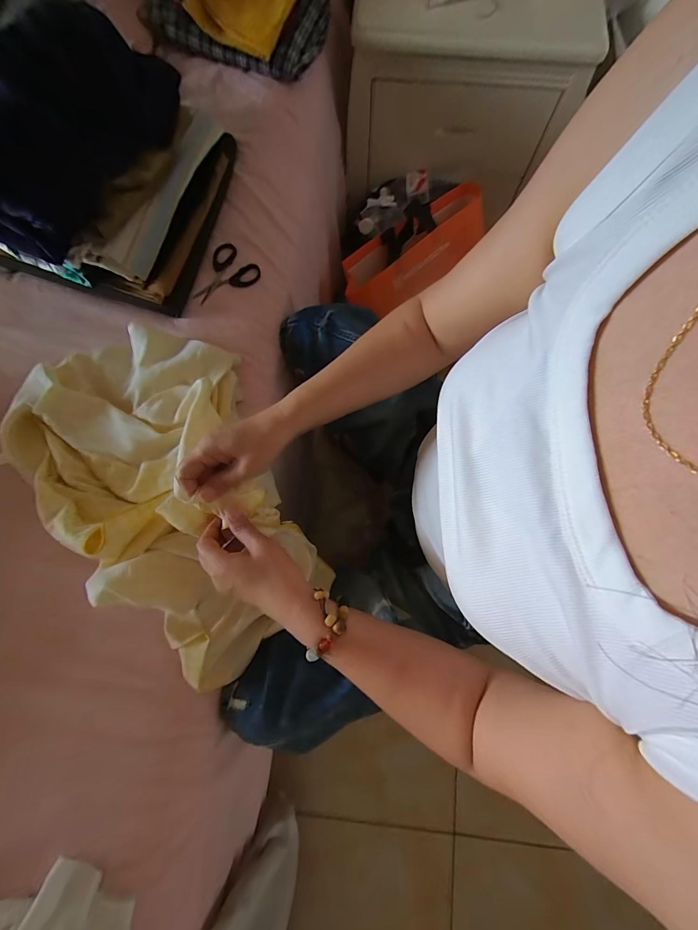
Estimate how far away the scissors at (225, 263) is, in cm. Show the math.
Edge pixels: (236, 248), (194, 298)
Real size across the line of sight ≈ 9.6 cm
Size in pixels = √((236 − 194)² + (298 − 248)²) = 65 px
Focal length ≈ 340 px
Depth = focal length × real size / size in pixels = 340 × 9.6 / 65 = 50.2 cm
